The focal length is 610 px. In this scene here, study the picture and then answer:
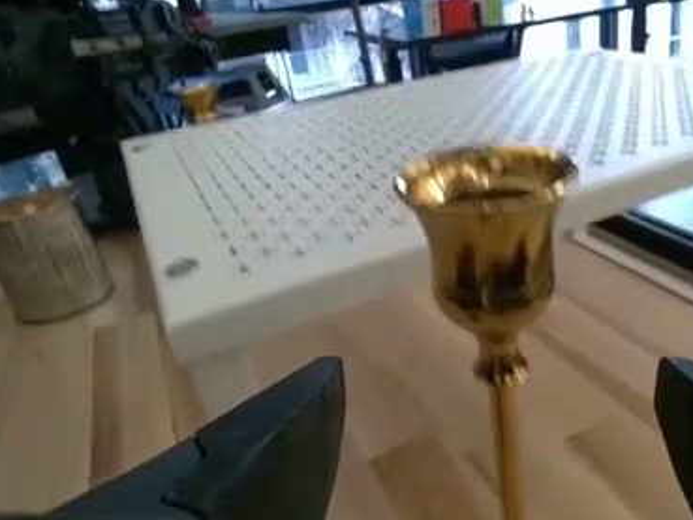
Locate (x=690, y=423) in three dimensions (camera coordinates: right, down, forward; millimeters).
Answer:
(52, 25, 85)

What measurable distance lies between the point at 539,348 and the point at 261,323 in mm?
255

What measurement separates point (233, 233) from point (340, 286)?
5.4 centimetres

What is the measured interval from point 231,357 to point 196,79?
80.1 cm

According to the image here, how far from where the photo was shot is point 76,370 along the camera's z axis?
1.498ft

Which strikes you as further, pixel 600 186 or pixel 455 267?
pixel 600 186

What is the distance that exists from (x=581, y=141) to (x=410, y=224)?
96mm

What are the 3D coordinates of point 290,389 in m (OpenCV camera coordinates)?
(-0.008, 0.019, 0.092)

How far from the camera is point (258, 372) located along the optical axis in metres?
0.411

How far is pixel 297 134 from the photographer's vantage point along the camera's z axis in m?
0.320

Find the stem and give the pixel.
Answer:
[504, 498]

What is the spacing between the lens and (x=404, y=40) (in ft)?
7.704

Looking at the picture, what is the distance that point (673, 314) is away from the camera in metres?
0.375

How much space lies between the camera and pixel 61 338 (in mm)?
504

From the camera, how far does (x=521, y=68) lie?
1.278ft

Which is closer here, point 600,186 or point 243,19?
point 600,186

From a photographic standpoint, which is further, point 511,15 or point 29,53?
point 511,15

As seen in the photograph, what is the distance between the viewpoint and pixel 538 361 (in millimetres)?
360
